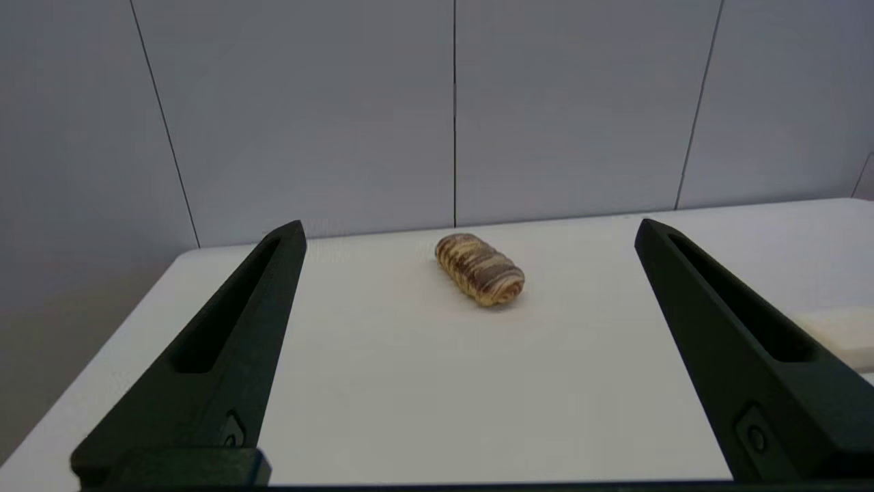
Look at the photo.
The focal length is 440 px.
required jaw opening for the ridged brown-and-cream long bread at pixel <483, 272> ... 6cm
